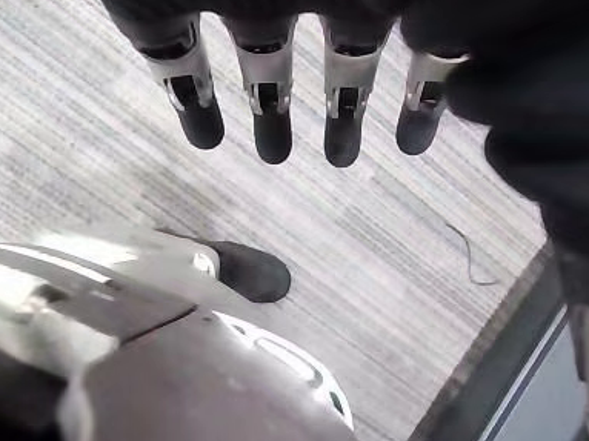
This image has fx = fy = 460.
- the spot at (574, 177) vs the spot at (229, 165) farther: the spot at (229, 165)
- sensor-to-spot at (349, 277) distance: 0.583 meters
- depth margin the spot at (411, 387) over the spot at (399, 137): 0.405 meters
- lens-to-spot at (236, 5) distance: 0.096 meters
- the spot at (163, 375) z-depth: 0.100 meters
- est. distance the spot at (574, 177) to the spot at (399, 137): 0.127 meters
